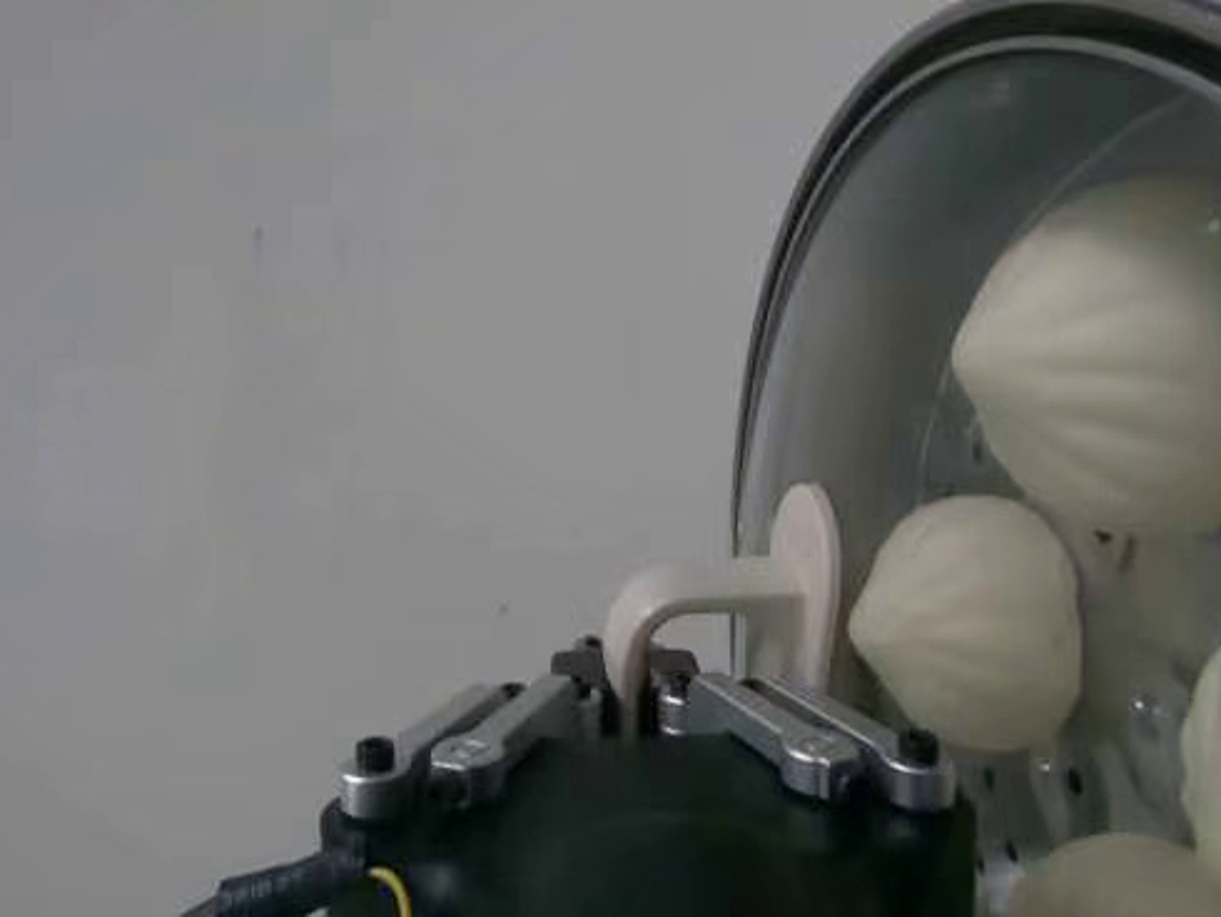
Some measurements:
the cream-white baozi at column 965, row 616 width, estimated	6.3 cm
the cream-white baozi at column 965, row 616 distance from viewpoint	22.3 cm
